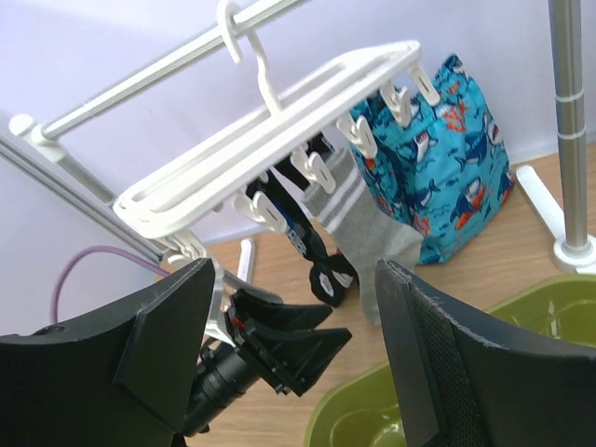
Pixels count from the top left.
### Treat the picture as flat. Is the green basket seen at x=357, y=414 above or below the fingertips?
Below.

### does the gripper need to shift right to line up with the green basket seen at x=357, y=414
Yes.

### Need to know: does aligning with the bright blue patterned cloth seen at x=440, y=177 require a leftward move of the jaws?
No.

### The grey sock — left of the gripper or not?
No.

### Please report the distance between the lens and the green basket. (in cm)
45.0

